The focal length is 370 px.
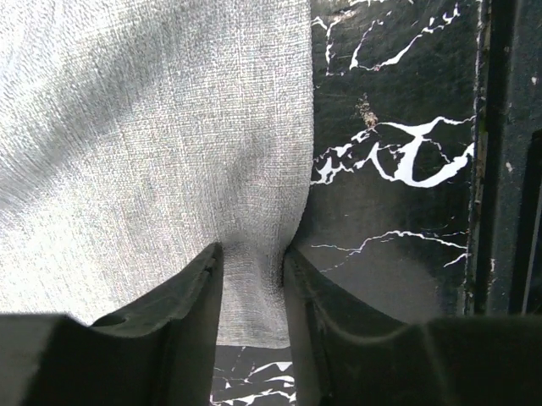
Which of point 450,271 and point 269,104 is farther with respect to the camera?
point 450,271

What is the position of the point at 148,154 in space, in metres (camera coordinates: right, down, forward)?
(-0.044, -0.017, 0.129)

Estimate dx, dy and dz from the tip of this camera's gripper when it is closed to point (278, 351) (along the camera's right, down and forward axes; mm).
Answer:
(11, 53, 29)

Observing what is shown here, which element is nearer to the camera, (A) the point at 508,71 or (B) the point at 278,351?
(A) the point at 508,71

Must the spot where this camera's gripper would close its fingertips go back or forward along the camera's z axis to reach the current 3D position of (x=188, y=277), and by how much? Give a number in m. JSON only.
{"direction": "back", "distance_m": 0.046}

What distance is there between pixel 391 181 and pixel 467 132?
0.03 metres

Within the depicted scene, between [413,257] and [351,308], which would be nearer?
[351,308]

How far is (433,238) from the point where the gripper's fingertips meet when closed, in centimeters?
7.4

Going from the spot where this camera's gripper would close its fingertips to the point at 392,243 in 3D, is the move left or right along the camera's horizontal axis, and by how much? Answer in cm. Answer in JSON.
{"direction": "right", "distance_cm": 5.7}

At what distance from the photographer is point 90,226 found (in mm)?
141

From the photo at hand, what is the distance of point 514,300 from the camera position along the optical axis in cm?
16.8

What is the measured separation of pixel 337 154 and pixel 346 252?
0.04 metres

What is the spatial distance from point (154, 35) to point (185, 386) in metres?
0.10

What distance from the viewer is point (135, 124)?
0.407 feet

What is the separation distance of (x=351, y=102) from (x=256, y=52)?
3.6cm

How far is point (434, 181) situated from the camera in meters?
0.14

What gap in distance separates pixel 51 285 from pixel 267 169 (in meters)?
0.11

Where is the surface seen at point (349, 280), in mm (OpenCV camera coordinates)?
(34, 33, 159)

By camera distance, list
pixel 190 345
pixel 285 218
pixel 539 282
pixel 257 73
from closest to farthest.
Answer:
pixel 190 345 → pixel 257 73 → pixel 285 218 → pixel 539 282

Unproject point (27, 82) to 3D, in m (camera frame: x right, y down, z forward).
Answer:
(-0.079, -0.039, 0.114)

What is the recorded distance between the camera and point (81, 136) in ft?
0.41

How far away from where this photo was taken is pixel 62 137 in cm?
12.4

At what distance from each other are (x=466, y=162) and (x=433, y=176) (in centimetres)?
1.2

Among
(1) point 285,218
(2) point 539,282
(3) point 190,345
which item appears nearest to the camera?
(3) point 190,345

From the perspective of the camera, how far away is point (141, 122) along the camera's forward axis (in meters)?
0.12

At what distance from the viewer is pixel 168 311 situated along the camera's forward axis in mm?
79

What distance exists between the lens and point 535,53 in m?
0.12
